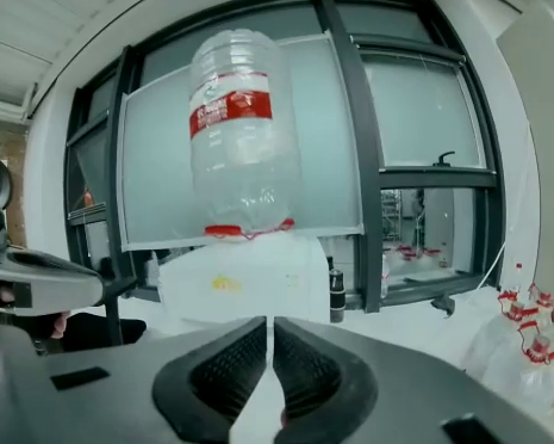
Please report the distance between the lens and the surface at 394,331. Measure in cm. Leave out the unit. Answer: 61.2
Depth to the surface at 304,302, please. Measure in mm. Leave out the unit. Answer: 244
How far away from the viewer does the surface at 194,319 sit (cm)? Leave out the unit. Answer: 27.1
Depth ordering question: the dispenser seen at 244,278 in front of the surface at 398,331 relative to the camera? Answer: yes
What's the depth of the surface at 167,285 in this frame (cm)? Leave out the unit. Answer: 28.0
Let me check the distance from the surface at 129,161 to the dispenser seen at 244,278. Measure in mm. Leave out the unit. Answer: 1352
